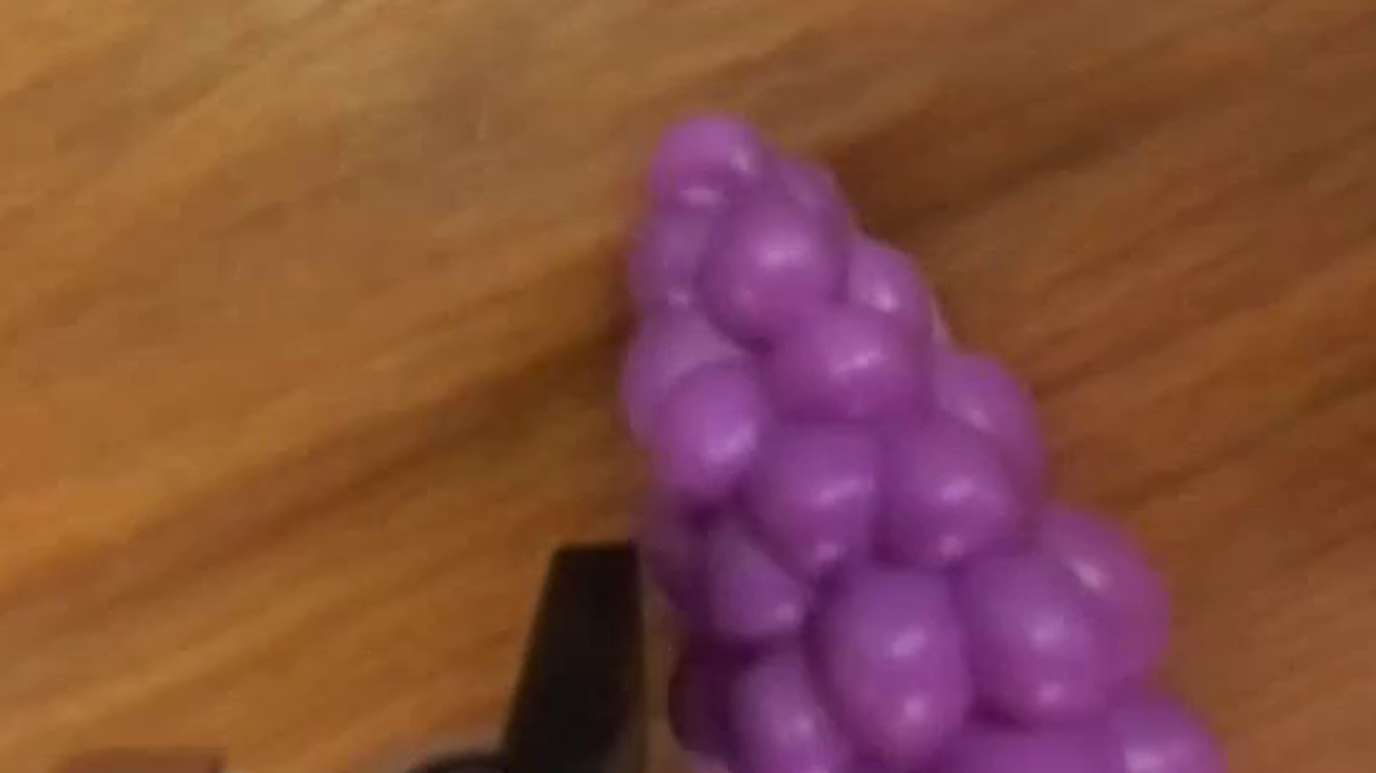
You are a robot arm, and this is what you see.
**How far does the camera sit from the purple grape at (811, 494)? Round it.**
Roughly 15 cm.

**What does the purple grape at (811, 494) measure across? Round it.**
Roughly 1 cm.

